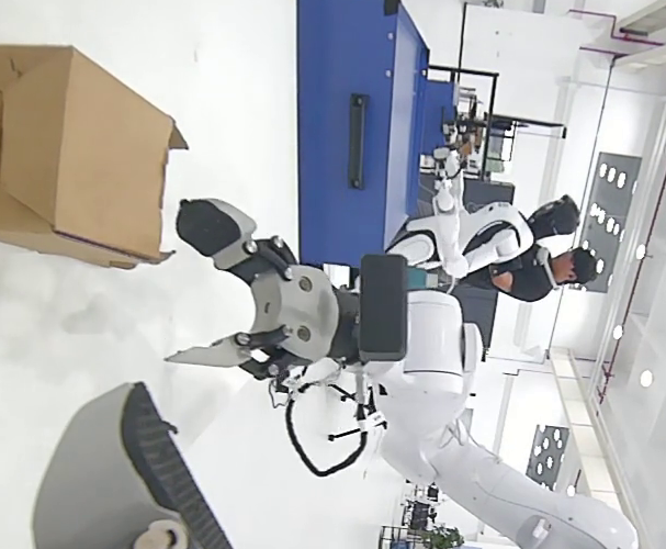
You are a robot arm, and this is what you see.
the spot at pixel <459, 327> camera distance: 50.8 centimeters.
larger camera distance the spot at pixel <56, 40> or the spot at pixel <518, 75>: The spot at pixel <518, 75>.
depth of the spot at pixel <183, 104>: 54.3 centimeters.
depth reading for the spot at pixel <113, 424>: 9.8 centimeters.
the spot at pixel <648, 485> depth from viewpoint: 572.7 centimeters.
the spot at pixel <453, 21> depth value: 747.7 centimeters.
